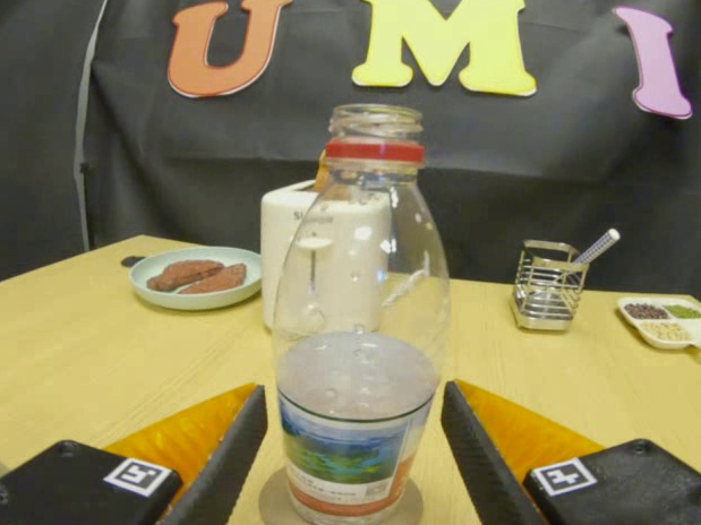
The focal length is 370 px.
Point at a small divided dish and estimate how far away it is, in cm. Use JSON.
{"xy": [652, 313], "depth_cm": 37.6}
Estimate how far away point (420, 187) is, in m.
0.63
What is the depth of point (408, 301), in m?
0.11
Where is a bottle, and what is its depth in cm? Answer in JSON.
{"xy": [360, 306], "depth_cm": 10.5}
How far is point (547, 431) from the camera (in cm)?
9.3
